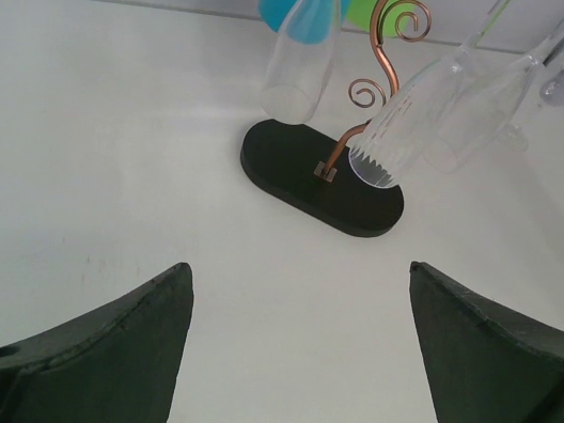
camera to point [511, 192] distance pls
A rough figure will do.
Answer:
approx. 24 in
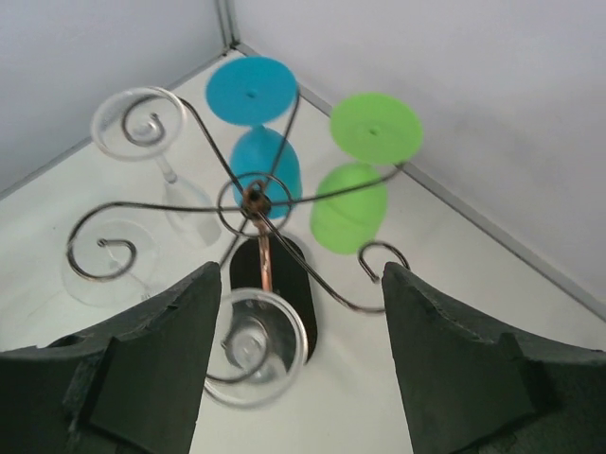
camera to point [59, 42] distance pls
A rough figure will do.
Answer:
approx. 24 in
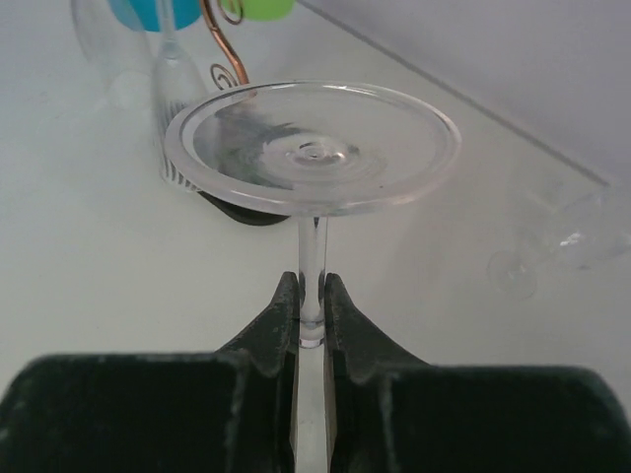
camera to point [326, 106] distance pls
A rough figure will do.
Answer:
approx. 4 in
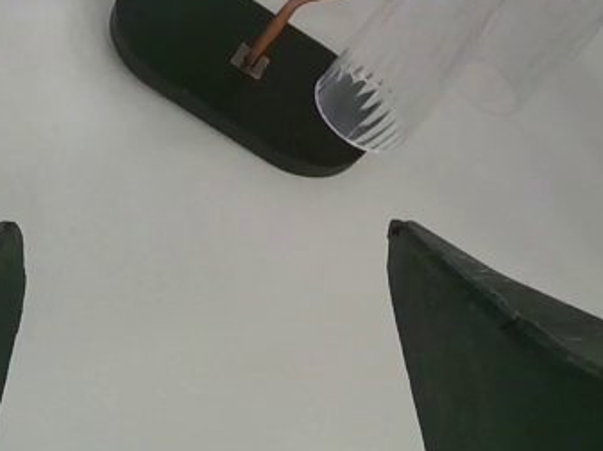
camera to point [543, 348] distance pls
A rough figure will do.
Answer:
approx. 3 in
